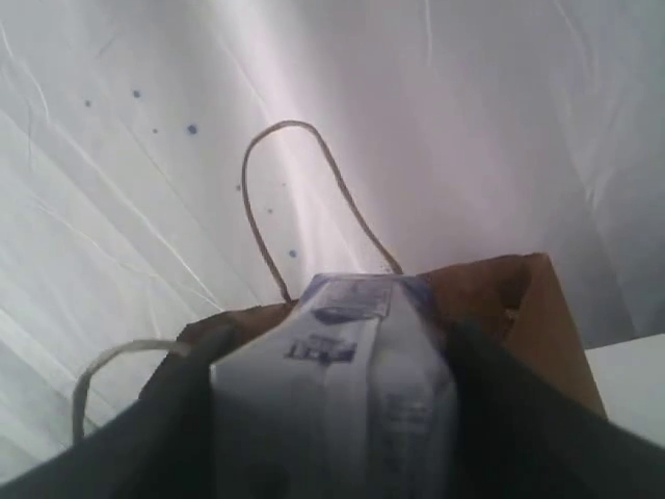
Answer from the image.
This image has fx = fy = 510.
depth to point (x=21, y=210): 64.4 centimeters.
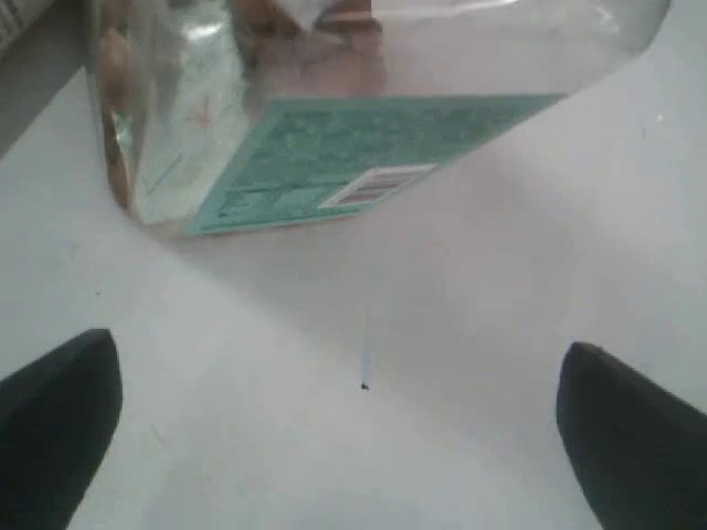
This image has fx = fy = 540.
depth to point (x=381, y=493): 18.6 centimeters.
